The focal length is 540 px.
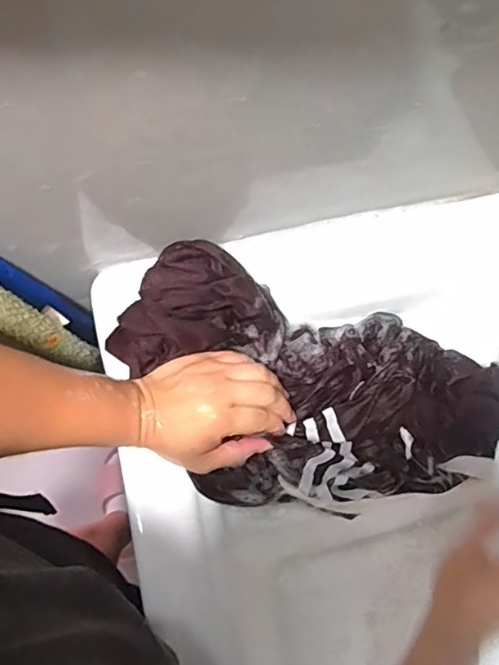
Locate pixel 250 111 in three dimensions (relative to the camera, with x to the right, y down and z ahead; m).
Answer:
(0.002, -0.132, 0.350)

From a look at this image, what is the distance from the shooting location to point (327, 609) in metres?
0.511

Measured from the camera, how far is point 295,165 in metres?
0.412

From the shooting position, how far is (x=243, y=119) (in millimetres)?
357

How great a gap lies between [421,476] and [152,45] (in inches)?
15.17

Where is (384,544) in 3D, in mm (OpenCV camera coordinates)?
(141, 222, 537)

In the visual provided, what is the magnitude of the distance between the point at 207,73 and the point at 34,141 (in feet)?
0.364

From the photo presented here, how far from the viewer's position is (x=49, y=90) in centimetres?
31.6

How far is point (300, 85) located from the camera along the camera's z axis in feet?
1.099

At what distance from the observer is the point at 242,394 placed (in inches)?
16.33

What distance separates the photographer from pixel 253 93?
1.103 feet

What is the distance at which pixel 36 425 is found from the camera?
0.358 metres

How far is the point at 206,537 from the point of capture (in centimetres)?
44.5

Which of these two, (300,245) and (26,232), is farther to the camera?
(300,245)

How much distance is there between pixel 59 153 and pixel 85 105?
0.042 meters

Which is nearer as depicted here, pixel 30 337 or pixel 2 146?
pixel 2 146

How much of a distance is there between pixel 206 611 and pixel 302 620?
124 mm

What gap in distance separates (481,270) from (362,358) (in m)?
0.147

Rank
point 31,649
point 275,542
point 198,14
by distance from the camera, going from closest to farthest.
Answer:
point 31,649
point 198,14
point 275,542

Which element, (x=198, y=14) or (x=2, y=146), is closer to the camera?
(x=198, y=14)

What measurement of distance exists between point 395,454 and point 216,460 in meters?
0.167

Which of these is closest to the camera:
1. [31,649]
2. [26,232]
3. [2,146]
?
[31,649]

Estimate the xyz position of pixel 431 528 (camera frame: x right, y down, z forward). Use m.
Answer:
(0.191, 0.205, 0.538)
